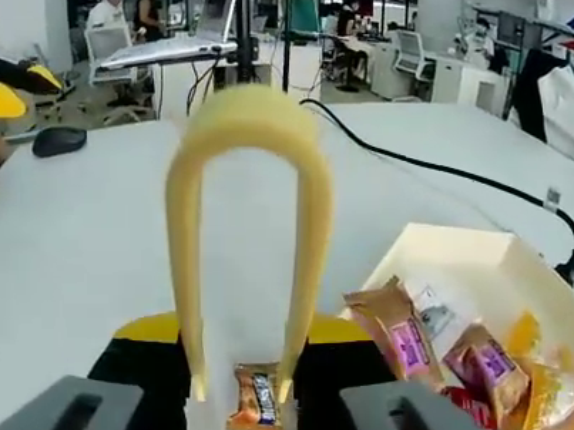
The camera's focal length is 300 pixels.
Is point (x=389, y=86) less than 7 metres away from where the picture was taken? -> Yes
How much distance separates the camera from point (x=442, y=44)? -> 4.13 metres
How far from the camera would you say point (x=428, y=231) is? -> 0.21 metres
